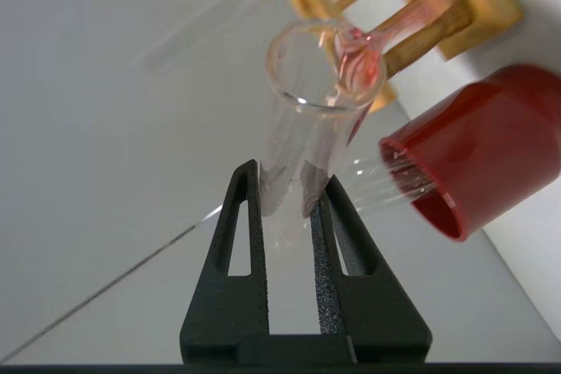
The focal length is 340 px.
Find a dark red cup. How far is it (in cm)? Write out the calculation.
Location: (477, 139)
Edges: (458, 90), (528, 196)
Size in pixels = √((528 − 458)² + (196 − 90)²) = 127 px
True size ≈ 7.3 cm
Distance from the camera = focal length × true size ÷ size in pixels = 340 × 7.3 ÷ 127 = 19.5 cm
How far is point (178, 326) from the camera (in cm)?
45.9
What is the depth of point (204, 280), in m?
0.081
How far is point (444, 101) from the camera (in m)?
0.208
